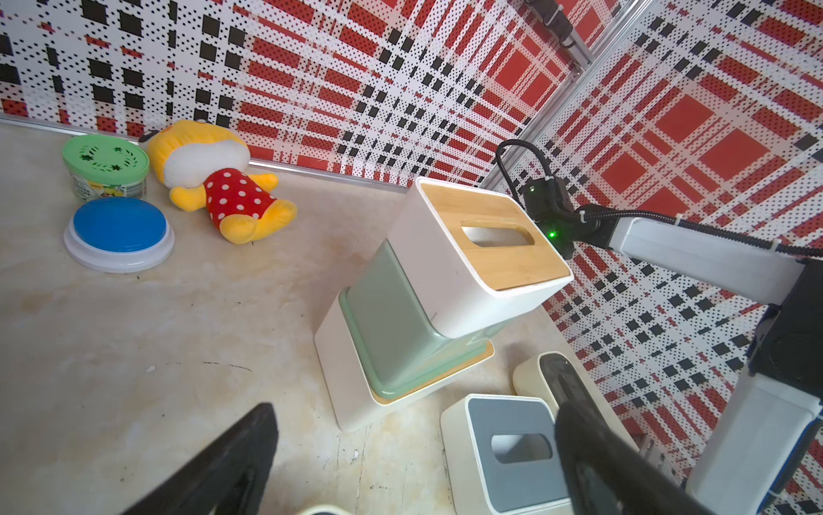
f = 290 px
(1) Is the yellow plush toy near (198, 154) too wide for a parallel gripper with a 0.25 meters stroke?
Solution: No.
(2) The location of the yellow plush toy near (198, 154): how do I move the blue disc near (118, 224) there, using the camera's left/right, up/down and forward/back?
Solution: 0.041 meters right, 0.091 meters up and 0.063 meters forward.
